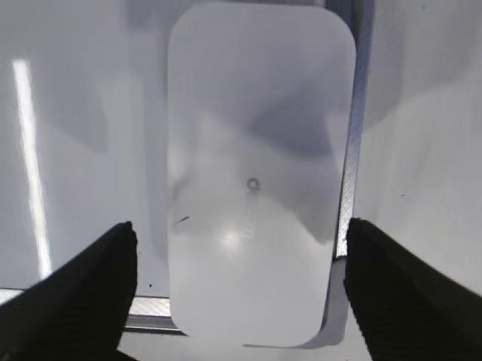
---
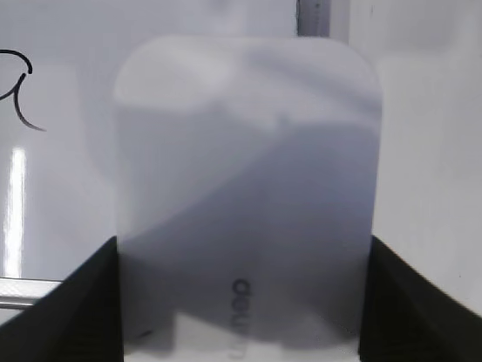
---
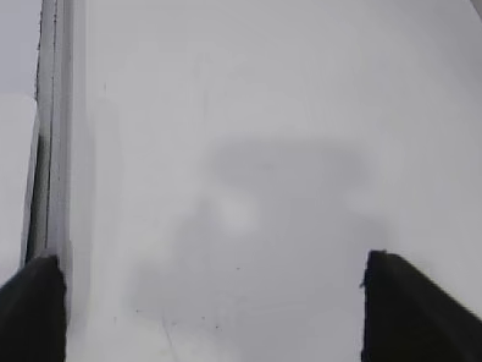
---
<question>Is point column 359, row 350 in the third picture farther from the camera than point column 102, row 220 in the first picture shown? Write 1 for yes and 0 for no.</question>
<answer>1</answer>
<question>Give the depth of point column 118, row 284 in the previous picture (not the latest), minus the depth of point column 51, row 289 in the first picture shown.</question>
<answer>22mm</answer>
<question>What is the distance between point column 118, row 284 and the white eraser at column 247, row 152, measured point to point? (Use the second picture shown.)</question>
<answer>43mm</answer>
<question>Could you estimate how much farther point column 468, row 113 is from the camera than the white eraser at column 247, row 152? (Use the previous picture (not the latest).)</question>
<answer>141mm</answer>
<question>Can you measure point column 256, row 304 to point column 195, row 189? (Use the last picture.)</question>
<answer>82mm</answer>
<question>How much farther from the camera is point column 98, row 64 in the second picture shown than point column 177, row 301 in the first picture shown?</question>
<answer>103mm</answer>
